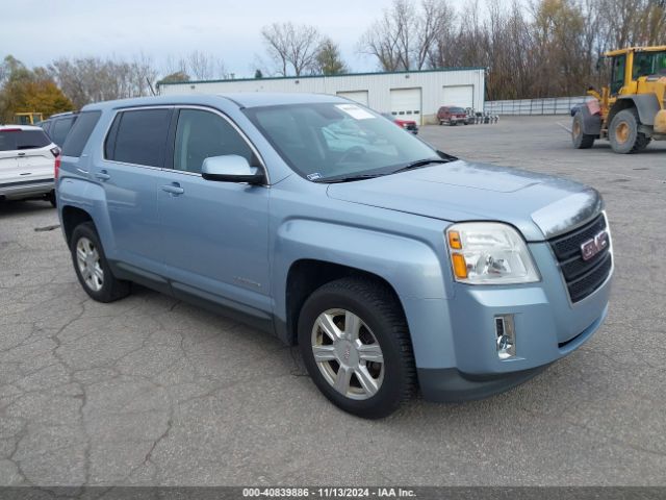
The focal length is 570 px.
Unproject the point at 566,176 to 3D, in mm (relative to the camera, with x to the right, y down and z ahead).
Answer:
(5068, -1591, 12266)

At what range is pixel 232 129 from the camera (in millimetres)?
3746

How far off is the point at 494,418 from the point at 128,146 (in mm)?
3482

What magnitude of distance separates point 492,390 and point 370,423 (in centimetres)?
72

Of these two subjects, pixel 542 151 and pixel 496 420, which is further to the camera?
pixel 542 151

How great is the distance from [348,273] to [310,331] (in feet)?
1.35

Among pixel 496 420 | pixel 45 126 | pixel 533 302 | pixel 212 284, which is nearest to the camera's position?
pixel 533 302

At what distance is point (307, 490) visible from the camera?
103 inches

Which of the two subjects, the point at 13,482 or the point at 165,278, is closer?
the point at 13,482

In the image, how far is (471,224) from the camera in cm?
266

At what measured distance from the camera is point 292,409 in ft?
10.8

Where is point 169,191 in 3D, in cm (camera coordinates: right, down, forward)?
(-117, -42, 405)

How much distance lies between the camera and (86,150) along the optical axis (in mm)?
5047

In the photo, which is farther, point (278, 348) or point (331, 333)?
point (278, 348)

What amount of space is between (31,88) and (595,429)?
2738 inches

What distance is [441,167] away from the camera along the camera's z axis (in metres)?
3.76

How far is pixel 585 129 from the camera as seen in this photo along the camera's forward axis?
18188mm

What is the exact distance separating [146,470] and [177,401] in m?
0.66

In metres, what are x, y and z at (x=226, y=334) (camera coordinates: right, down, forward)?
(-0.84, 0.67, 4.43)

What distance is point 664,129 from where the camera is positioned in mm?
14453

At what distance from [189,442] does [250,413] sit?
1.28ft

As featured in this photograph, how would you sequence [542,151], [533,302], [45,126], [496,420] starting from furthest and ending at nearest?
[542,151] → [45,126] → [496,420] → [533,302]

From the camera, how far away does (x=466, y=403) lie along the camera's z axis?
329cm
